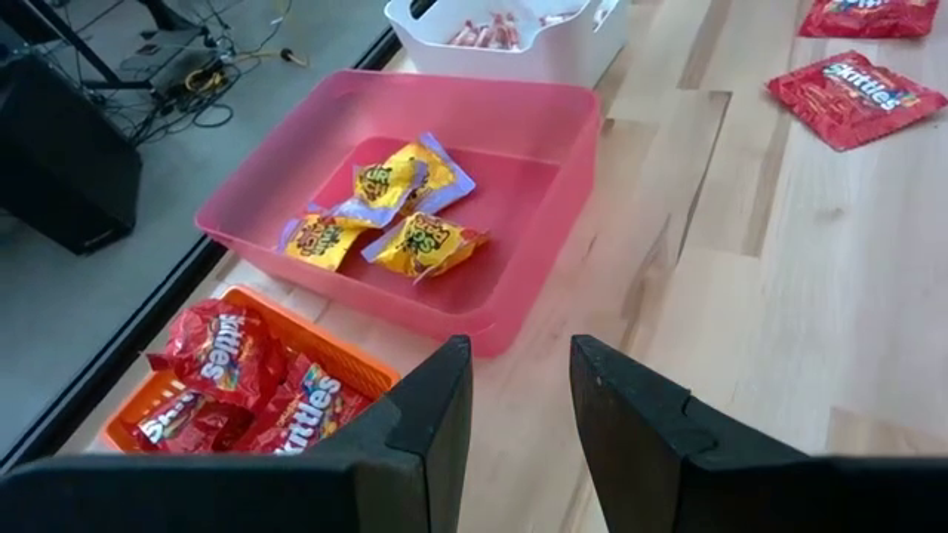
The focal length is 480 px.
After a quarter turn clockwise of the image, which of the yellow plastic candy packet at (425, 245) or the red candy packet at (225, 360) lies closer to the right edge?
the yellow plastic candy packet
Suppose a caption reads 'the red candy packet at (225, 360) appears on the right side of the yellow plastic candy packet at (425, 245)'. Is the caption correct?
no
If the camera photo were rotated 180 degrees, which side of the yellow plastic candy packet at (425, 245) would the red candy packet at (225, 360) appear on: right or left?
right
